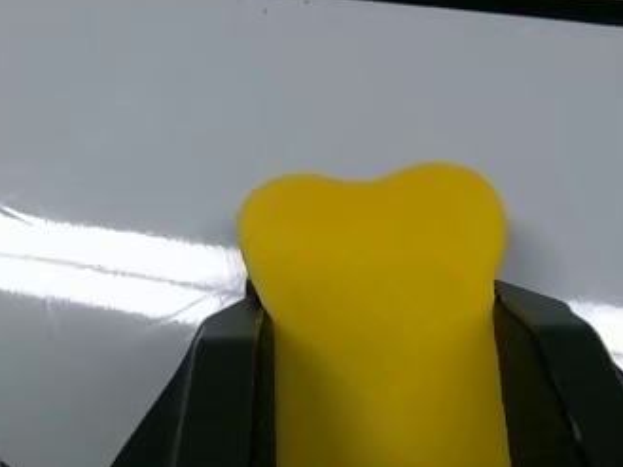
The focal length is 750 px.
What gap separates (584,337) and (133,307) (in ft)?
0.219

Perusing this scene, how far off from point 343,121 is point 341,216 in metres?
0.028

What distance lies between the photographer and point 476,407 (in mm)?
87

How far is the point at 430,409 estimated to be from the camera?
0.288 feet

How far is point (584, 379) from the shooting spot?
7.2 centimetres

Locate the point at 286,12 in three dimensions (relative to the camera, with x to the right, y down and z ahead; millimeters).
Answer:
(-4, -38, 127)

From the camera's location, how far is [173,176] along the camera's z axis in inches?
4.70

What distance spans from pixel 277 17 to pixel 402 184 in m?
0.045

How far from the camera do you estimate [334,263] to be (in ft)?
0.307

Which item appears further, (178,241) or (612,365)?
(178,241)

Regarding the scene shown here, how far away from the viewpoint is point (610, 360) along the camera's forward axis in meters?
0.075

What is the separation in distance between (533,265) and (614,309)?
1.3cm

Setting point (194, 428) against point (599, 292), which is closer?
point (194, 428)

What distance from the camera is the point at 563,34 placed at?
12.0cm

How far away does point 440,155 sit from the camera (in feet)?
0.381

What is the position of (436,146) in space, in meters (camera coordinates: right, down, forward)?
(0.019, -0.013, 0.117)

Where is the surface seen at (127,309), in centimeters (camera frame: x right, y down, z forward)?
(-2.8, 1.2, 11.4)

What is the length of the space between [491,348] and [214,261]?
1.80 inches

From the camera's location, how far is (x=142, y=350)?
0.113 metres

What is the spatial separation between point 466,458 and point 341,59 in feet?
0.222

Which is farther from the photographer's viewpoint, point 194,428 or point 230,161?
point 230,161
